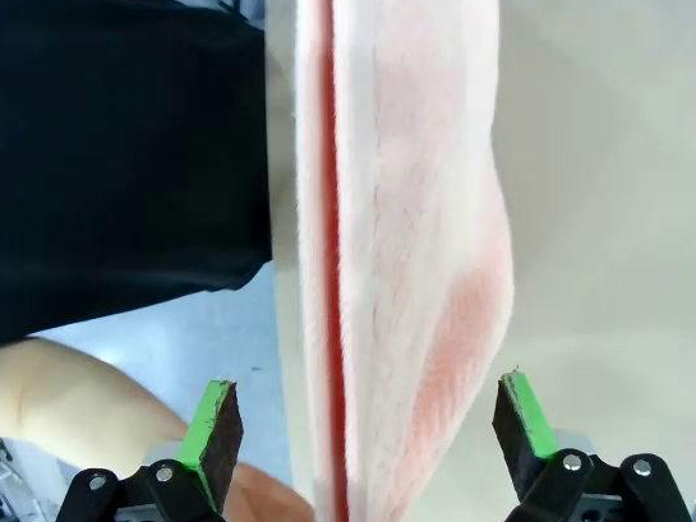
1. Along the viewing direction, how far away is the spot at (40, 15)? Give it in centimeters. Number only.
31.3
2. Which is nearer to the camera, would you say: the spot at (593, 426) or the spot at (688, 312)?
spot at (688, 312)
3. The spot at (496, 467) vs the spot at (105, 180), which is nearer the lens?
spot at (105, 180)
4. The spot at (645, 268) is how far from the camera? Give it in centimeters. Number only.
43.3
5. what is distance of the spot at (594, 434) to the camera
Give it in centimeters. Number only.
48.1
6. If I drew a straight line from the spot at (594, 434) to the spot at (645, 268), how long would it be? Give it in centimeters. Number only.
21.1
